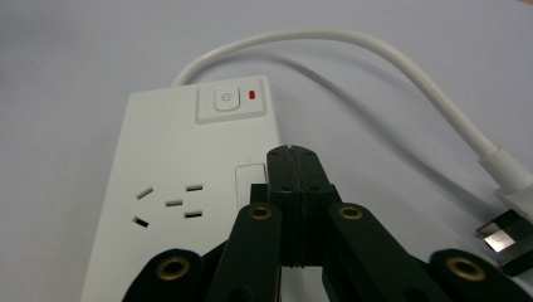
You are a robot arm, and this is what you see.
Is the switch at (x=226, y=95)'s width bigger than 0.03 m?
[A] No [B] Yes
[A] No
